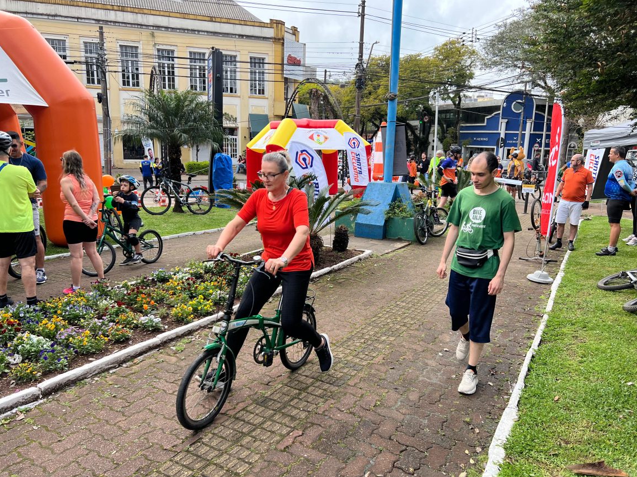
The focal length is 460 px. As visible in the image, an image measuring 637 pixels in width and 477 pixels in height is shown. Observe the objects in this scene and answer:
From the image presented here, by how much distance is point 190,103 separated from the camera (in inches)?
685

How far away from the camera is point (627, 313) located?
5605 mm

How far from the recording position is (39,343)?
430cm

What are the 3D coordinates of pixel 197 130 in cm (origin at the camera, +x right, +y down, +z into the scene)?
(-441, -394, 1689)

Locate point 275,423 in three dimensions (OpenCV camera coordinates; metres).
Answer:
(-0.32, 1.39, 3.47)

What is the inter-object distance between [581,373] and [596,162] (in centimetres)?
1290

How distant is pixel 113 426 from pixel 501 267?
319cm

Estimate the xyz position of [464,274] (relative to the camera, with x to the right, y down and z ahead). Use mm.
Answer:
(1223, 305, 3874)

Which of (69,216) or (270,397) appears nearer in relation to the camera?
(270,397)

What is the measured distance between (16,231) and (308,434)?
4.09 metres

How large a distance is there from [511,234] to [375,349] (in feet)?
6.24

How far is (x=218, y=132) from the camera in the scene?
17.1 metres

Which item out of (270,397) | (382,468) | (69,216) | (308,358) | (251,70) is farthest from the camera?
(251,70)

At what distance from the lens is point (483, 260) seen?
375 cm

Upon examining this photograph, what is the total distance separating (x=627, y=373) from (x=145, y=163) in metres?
19.1

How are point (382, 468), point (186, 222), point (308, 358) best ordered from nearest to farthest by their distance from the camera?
point (382, 468) → point (308, 358) → point (186, 222)

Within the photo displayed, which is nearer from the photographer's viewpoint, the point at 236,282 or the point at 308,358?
the point at 236,282

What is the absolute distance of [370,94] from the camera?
145 ft

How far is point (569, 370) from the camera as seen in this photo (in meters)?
4.22

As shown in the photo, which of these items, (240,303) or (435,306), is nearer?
(240,303)

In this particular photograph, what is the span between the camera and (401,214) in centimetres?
1042

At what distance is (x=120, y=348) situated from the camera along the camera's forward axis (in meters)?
4.61

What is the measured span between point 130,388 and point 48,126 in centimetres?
635
